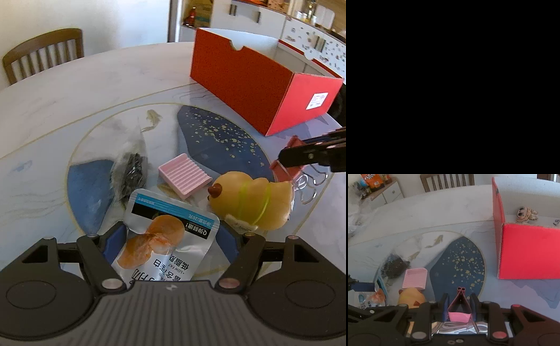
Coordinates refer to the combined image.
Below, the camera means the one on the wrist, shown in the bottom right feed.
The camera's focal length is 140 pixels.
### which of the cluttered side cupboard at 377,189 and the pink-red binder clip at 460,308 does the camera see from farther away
Looks like the cluttered side cupboard.

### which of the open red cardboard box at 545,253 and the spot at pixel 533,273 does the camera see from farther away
Looks like the spot at pixel 533,273.

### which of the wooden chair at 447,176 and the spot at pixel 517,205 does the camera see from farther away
Looks like the wooden chair at 447,176.

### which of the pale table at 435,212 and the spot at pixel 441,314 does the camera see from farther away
Looks like the pale table at 435,212.

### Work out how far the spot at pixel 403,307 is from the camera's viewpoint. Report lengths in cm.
Roughly 8.5 cm.

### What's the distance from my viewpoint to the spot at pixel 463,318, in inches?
It's 4.7 in away.

